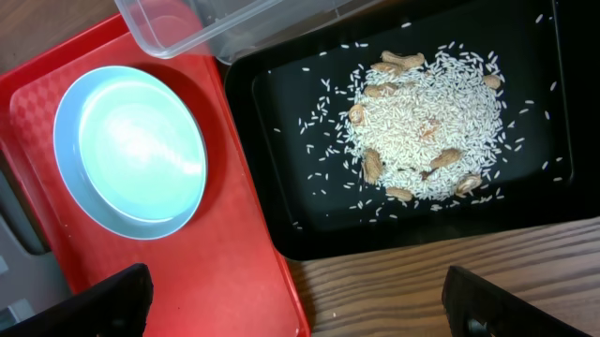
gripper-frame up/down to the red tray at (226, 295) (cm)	down 21
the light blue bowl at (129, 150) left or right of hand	left
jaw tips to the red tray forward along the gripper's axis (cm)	19
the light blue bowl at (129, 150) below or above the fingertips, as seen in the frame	above
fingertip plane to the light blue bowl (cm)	24
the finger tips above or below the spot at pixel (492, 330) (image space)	above
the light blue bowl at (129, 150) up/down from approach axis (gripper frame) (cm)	down 5
